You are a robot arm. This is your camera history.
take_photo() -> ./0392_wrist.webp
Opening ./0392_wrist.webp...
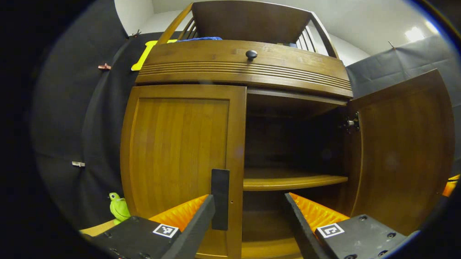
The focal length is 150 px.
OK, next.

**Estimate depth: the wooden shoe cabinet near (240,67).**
0.30m.

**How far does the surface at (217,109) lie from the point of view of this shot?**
0.29m.

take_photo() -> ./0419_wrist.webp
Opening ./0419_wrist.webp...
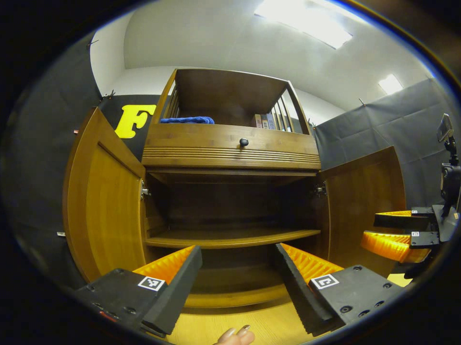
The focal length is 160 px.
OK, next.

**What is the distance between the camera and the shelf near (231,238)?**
0.45m.

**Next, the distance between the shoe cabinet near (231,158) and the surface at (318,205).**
0.35m.

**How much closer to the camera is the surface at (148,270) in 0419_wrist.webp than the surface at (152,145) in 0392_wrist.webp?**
0.20m.

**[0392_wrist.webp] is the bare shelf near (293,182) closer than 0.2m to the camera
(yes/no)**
No.

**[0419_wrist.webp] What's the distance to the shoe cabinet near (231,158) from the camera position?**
0.43m.

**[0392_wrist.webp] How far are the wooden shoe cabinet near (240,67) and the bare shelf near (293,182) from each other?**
0.32m.

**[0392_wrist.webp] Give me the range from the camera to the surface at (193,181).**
0.27m.

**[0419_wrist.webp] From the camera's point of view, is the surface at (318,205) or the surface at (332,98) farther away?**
The surface at (332,98).

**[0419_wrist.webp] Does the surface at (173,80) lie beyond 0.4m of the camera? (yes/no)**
Yes.

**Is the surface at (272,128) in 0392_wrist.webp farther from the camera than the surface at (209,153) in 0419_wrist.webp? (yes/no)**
Yes.

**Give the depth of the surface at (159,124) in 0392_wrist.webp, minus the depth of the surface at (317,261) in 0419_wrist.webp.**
0.20m.

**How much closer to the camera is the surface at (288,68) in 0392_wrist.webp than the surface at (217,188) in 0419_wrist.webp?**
0.44m.

